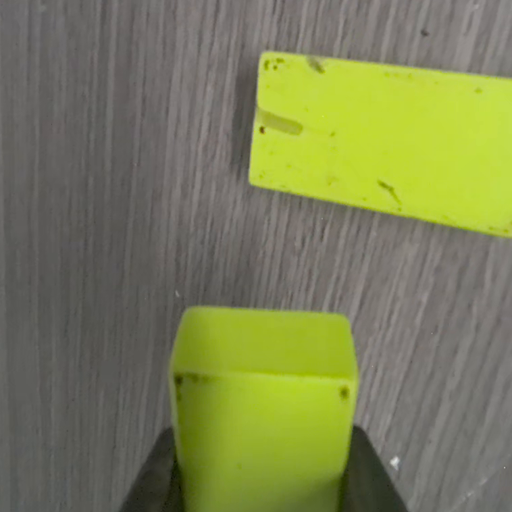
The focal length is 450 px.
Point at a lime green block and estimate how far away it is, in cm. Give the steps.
Location: (262, 368)
Opposite edges: (176, 447), (347, 457)
Apparent size = √((347 − 176)² + (457 − 447)²) = 171 px
Real size ≈ 2.9 cm
Depth = focal length × real size ÷ apparent size = 450 × 2.9 ÷ 171 = 7.6 cm
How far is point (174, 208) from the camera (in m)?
0.138
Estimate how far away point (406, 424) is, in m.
0.128
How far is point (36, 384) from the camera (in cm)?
18.0
